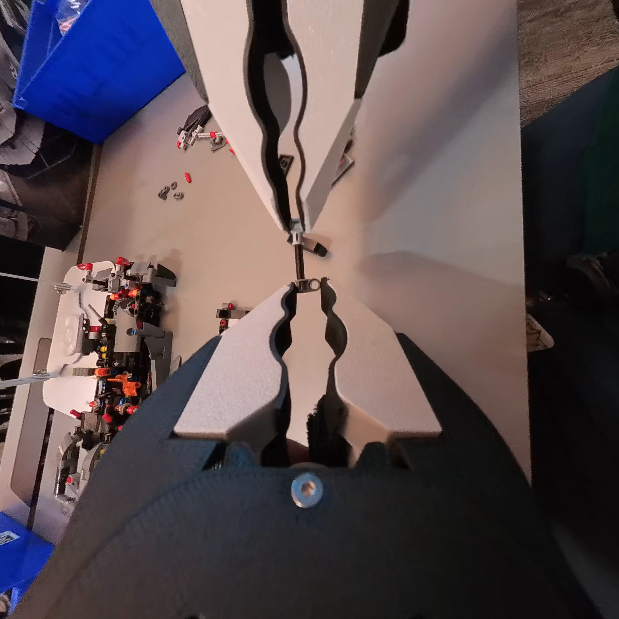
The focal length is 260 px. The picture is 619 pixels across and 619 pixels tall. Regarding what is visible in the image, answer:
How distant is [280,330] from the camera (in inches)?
3.91

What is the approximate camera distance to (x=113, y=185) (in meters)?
0.42

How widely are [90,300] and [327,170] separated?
438mm

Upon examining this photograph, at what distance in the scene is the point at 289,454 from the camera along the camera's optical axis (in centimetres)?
18.6

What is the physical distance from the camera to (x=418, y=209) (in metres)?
0.19

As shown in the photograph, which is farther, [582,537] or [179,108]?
[179,108]

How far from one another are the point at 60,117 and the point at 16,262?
0.66 meters

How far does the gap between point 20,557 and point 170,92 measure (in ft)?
2.10

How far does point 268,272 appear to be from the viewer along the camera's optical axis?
24.3 cm

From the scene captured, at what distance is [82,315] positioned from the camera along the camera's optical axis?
305mm

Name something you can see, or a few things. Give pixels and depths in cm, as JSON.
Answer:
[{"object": "dark grey connector", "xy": [309, 284], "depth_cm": 15.3}, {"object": "short black axle", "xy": [299, 263], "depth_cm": 15.3}]

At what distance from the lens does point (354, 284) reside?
0.663ft

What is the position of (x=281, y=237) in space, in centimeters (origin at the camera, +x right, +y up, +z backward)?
(-2.6, 6.7, -24.2)

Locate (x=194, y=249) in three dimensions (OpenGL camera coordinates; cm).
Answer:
(-13.2, 7.0, -30.0)

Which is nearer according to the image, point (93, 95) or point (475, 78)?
point (475, 78)

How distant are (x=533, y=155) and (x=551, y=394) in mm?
199

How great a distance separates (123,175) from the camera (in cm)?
40.9

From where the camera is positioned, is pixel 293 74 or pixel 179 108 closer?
pixel 293 74
